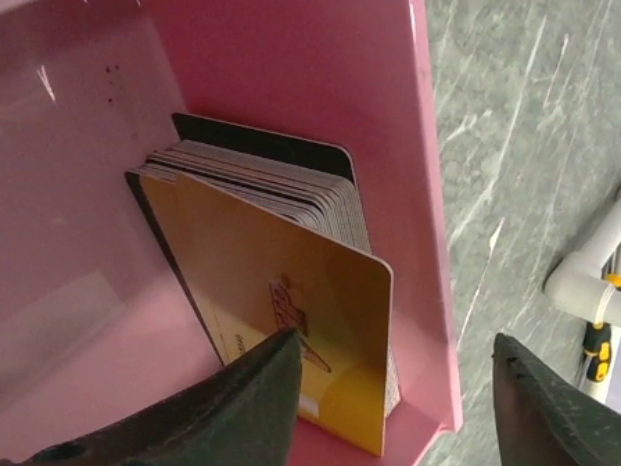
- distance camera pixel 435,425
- 17.5 cm.
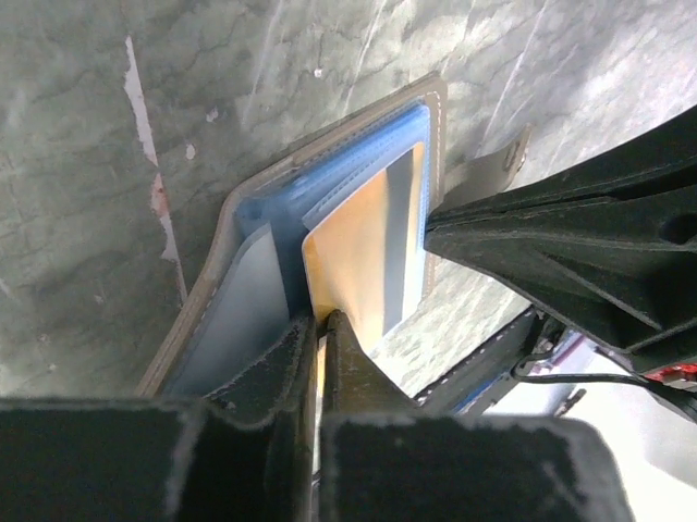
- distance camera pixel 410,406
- 7.5 cm.
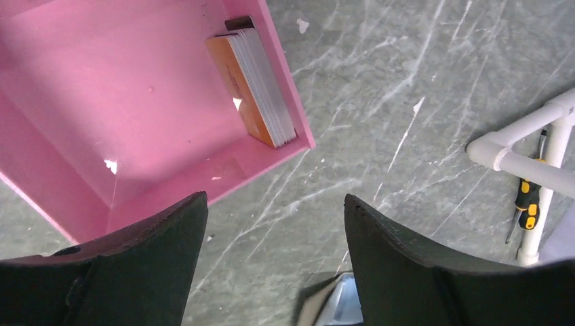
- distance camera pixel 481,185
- 47.0 cm.
